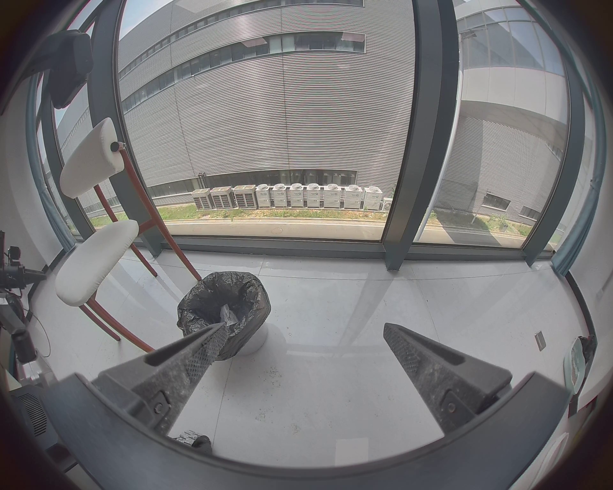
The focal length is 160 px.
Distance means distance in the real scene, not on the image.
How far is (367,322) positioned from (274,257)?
55.3cm

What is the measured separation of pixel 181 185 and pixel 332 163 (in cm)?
79.3

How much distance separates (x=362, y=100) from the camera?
46.4cm

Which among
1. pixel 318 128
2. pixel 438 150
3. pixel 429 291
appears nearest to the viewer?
pixel 438 150

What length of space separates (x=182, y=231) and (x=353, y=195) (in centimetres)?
108.7

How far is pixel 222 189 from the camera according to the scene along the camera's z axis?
29.43 inches

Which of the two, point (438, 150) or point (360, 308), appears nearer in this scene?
point (438, 150)

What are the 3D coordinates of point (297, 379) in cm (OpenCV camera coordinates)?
(-2.5, 43.4, 44.9)

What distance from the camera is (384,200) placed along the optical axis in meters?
0.72

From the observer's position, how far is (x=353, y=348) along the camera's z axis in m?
0.52

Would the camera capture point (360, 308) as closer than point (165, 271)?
Yes

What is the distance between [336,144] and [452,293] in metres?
0.89

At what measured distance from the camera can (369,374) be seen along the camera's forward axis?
1.459 feet

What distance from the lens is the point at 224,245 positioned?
893 millimetres

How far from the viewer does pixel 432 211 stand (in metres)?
0.73

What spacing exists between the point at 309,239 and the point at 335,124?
0.57 metres

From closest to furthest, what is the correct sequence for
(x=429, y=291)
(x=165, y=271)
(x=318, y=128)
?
(x=318, y=128), (x=429, y=291), (x=165, y=271)

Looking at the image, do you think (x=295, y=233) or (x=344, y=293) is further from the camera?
(x=295, y=233)

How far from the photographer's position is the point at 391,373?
438mm

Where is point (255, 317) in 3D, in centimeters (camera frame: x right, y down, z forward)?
(-12.7, 18.0, 39.0)

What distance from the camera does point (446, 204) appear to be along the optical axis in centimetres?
69.0

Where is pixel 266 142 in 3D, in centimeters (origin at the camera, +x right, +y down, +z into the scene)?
(-15.7, -42.2, 59.3)

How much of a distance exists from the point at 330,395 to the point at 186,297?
1.771 feet
